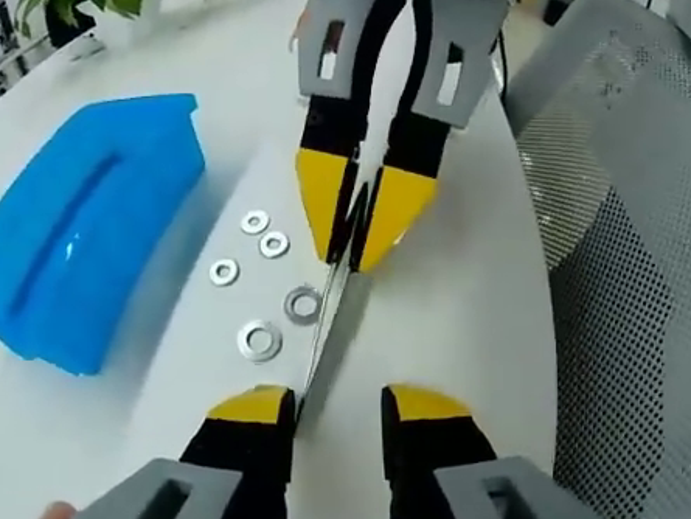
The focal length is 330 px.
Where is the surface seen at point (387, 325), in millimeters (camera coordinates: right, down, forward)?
(19, 30, 145)

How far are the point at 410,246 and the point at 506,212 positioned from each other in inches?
2.76

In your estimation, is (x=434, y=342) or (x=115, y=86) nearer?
(x=434, y=342)

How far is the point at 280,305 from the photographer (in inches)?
5.90

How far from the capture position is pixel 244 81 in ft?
0.907

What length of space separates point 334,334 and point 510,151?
18.9 cm

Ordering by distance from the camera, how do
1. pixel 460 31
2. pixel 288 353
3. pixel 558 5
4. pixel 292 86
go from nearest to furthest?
pixel 460 31 → pixel 288 353 → pixel 292 86 → pixel 558 5

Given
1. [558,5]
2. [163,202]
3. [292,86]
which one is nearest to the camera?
[163,202]

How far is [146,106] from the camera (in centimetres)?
17.0

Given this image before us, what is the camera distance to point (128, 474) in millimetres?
99

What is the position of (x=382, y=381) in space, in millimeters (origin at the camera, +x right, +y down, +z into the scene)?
(16, 51, 131)

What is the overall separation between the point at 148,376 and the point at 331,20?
0.577ft

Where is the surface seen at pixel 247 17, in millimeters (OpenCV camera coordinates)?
(-163, -404, 424)

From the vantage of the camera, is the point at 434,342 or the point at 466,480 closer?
the point at 466,480

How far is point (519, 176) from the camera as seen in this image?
0.202 m

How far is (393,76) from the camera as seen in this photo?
0.279 meters

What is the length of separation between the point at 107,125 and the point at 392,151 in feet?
0.720

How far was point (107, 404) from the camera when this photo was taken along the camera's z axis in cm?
11.6

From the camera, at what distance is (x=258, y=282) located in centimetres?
15.6

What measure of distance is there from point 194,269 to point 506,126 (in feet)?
0.848

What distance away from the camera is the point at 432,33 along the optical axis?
0.327ft

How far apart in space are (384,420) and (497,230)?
12.4 centimetres

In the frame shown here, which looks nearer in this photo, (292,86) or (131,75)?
(292,86)
